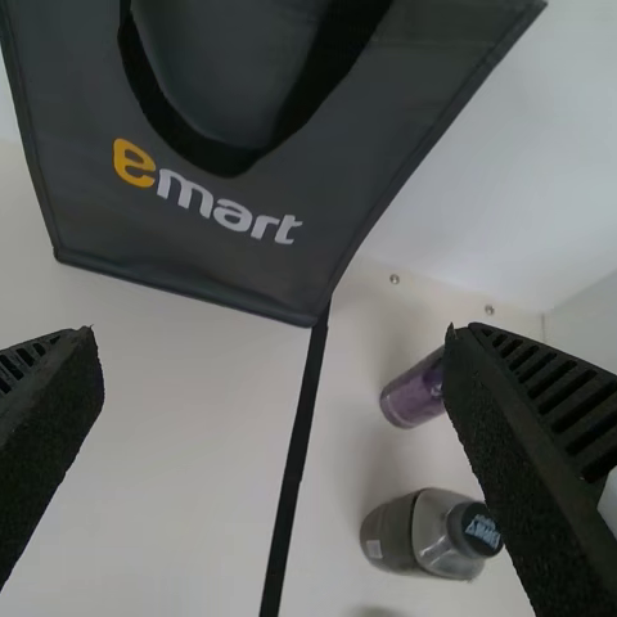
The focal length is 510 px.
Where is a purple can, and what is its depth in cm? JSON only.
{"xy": [411, 401], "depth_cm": 51.3}
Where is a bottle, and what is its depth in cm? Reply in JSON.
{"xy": [431, 532], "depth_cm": 38.9}
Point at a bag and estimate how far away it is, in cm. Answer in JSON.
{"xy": [220, 147], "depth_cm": 33.3}
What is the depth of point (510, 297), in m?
0.679
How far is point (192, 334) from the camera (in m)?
0.542
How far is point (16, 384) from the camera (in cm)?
9.0
